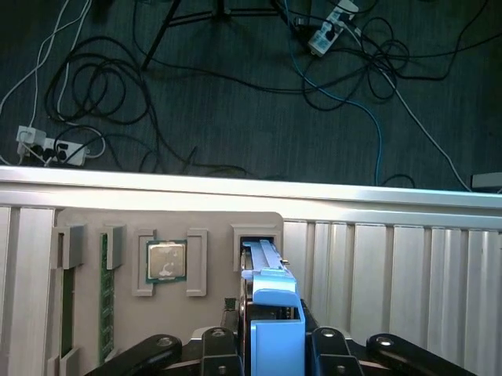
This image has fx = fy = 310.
In reality, the processor chip is 3.3 cm wide.
